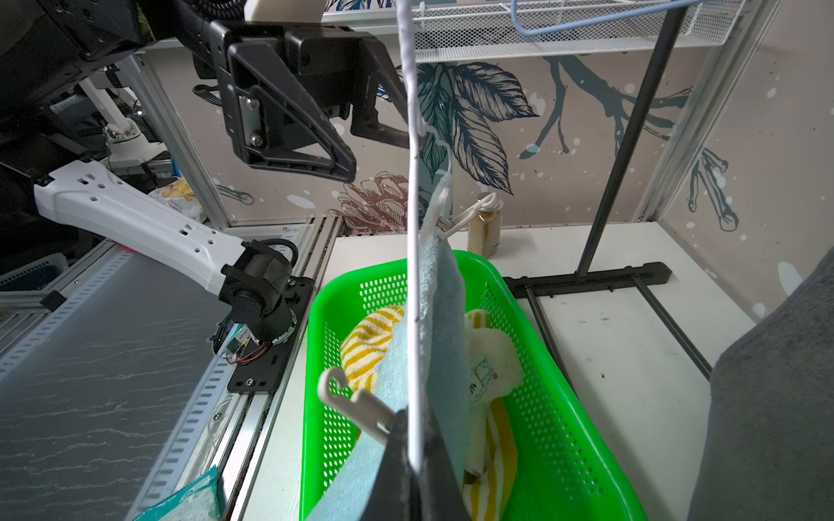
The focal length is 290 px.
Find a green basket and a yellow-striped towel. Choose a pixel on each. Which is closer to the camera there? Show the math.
Green basket: at (571, 482), depth ~ 28.2 cm
Yellow-striped towel: at (363, 350), depth ~ 36.2 cm
Depths: 28.2 < 36.2
Answer: green basket
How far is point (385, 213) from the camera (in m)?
0.72
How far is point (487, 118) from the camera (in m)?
0.58
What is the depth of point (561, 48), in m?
0.43
